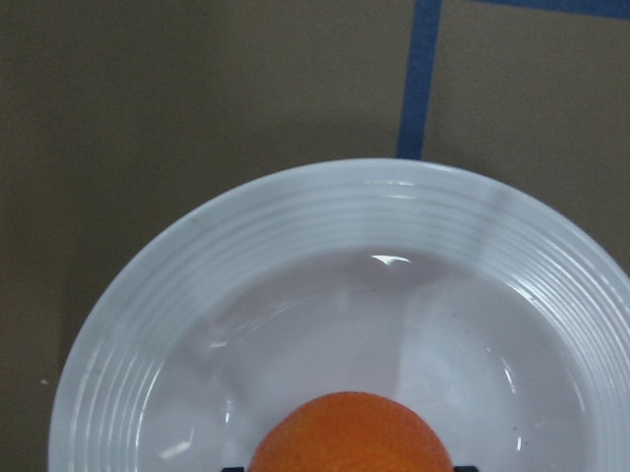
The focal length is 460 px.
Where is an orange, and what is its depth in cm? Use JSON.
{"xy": [345, 432], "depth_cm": 13.2}
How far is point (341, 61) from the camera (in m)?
0.17
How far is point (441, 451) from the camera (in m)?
0.14
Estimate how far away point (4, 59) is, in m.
0.17
